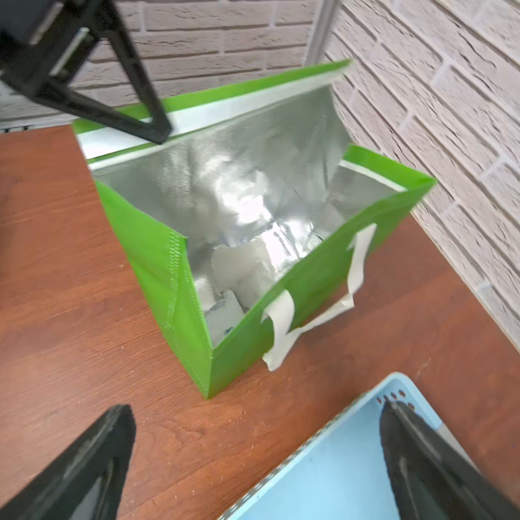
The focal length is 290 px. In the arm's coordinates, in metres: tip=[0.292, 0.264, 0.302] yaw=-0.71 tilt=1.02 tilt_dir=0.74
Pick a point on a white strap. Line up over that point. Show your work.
White strap: at (279, 311)
Spot straight below the gripper: (211, 439)
Offset right in the image ≈ 0.034 m
Offset up in the image ≈ 0.075 m
Image right, in the arm's axes = (cos(yaw), sin(yaw)) = (cos(-0.71), sin(-0.71)) = (0.758, -0.652)
Image up, in the arm's axes = (-sin(yaw), cos(yaw)) = (0.652, 0.758)
Move = offset right * image right + offset up * image up = 0.034 * (0.758, -0.652) + 0.075 * (0.652, 0.758) = (0.075, 0.035) m
Target = tip + move = (0.292, 0.264) + (0.075, 0.035) = (0.367, 0.299) m
Length of the move = sqrt(0.075^2 + 0.035^2) = 0.083 m
Lined up before moving (within 0.02 m)? 0.083 >= 0.02, so no
